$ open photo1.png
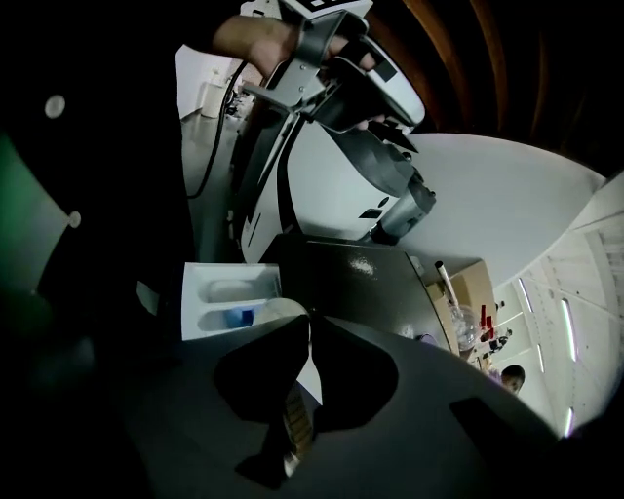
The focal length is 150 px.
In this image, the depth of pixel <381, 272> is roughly 35.2 centimeters.
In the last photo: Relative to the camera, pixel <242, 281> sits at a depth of 24.7 centimeters.
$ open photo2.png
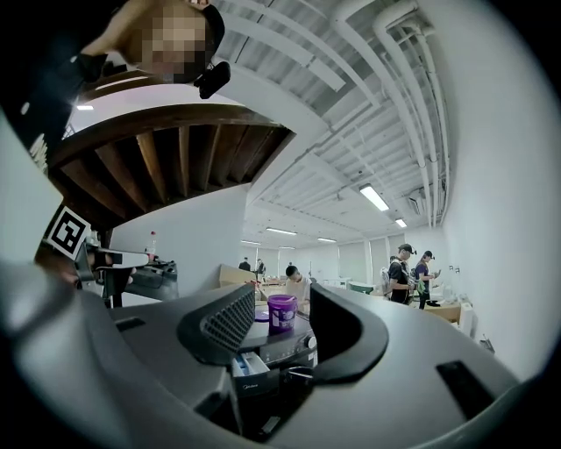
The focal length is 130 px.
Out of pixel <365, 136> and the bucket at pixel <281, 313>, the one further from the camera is pixel <365, 136>.
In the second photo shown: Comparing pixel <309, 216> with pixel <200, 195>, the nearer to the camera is pixel <200, 195>.
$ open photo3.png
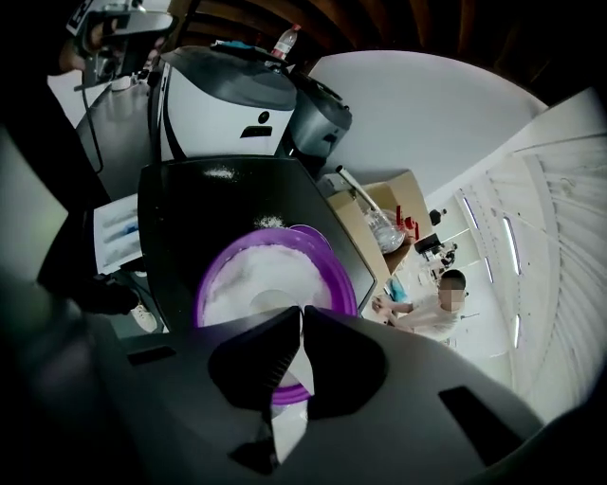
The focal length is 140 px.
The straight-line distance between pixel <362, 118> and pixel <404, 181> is 65.8 centimeters.
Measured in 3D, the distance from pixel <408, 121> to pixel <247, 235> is 140.3 centimeters.
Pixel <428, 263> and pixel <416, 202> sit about 495.1 centimeters from each other.
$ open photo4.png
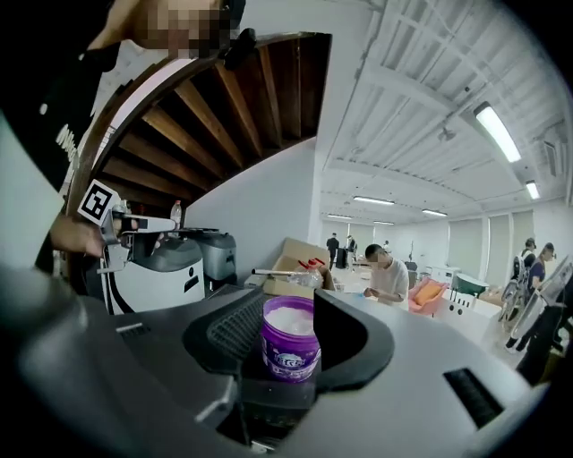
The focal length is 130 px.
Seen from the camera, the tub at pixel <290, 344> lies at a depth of 19.7 centimeters.
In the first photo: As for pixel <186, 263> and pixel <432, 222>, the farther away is pixel <432, 222>.
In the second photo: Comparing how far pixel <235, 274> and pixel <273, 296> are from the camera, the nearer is pixel <273, 296>.
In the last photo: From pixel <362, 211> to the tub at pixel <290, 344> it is 466.3 centimeters.
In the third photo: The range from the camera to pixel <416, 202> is 95.6 centimeters.
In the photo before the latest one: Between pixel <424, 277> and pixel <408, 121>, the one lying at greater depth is pixel <424, 277>.
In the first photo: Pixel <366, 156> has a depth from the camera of 34.6 centimeters.
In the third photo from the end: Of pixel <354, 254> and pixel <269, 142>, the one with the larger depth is pixel <354, 254>.
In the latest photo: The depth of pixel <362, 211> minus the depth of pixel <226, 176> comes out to 250.3 centimeters.
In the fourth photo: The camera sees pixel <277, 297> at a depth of 33.7 centimeters.
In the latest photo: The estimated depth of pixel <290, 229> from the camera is 162.8 centimeters.
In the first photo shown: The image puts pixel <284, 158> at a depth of 47.2 centimeters.
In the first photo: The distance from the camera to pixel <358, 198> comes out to 43.7 centimeters.
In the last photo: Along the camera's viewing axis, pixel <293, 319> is 29.0 centimeters out.
